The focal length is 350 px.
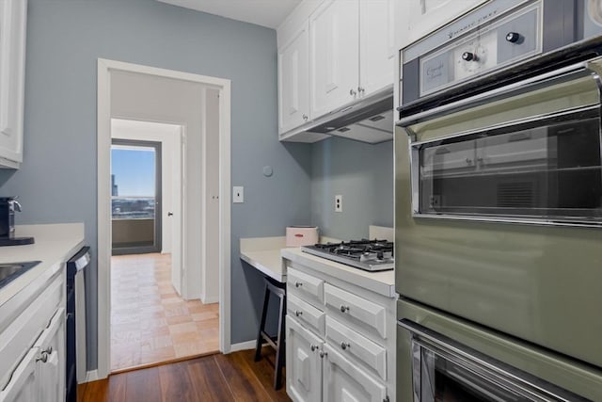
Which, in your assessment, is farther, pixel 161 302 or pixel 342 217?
pixel 161 302

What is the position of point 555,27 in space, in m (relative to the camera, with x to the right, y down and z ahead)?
(0.48, -0.33, 0.66)

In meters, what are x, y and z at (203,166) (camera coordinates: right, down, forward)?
(-1.03, -0.37, 3.67)

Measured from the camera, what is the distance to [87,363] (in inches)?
83.6

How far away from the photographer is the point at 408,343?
102cm

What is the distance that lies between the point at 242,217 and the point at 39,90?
4.67 ft

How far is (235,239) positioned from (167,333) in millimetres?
1101

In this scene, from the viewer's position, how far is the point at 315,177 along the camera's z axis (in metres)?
2.76

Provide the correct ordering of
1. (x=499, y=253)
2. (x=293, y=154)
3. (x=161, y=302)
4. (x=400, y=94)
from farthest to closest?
1. (x=161, y=302)
2. (x=293, y=154)
3. (x=400, y=94)
4. (x=499, y=253)

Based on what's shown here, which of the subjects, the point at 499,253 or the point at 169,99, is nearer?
the point at 499,253

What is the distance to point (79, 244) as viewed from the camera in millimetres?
1909

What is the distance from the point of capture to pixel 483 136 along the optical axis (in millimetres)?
796

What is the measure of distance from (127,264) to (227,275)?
4.19 meters

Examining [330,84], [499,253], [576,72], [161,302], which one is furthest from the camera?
[161,302]

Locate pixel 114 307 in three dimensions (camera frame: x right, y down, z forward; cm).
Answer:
(-196, 111, 365)

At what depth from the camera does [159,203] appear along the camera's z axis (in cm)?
692

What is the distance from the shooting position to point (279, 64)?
2572 mm

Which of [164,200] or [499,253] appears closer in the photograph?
[499,253]

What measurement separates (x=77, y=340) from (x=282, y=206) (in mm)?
1544

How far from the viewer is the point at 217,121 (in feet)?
12.1

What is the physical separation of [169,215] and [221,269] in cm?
465

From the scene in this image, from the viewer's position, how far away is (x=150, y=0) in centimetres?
227

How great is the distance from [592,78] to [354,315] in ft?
3.23
